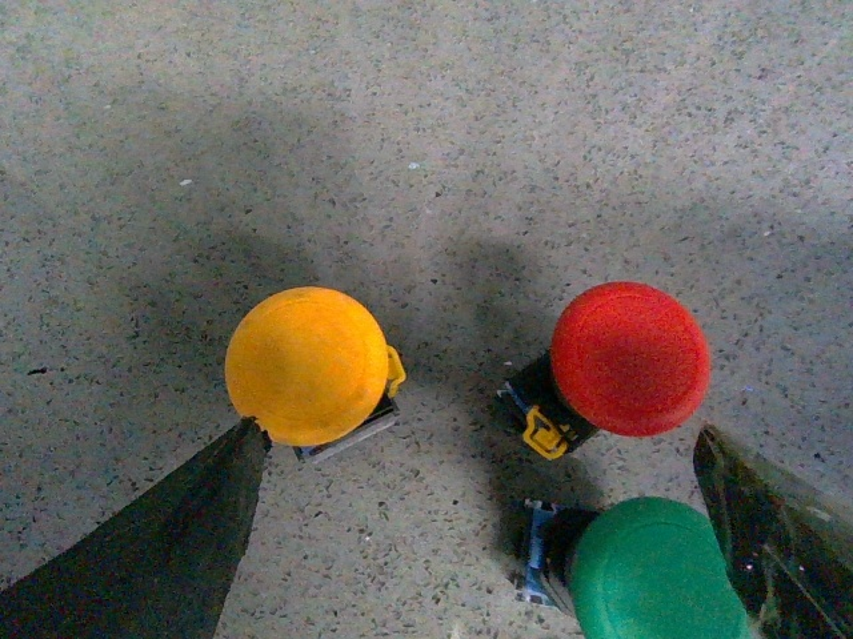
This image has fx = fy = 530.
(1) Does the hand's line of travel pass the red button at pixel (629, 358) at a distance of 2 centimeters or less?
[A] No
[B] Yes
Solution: A
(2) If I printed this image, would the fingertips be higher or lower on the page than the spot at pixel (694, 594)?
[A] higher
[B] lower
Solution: A
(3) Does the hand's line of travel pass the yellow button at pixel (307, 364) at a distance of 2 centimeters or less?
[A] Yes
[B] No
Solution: B
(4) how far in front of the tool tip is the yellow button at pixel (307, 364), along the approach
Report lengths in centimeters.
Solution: 2.1 centimeters
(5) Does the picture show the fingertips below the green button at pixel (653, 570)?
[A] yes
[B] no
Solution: B
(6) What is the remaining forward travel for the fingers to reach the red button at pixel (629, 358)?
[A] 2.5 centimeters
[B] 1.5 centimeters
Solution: A
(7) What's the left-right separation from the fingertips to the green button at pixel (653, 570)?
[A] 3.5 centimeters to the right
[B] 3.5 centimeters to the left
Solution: A
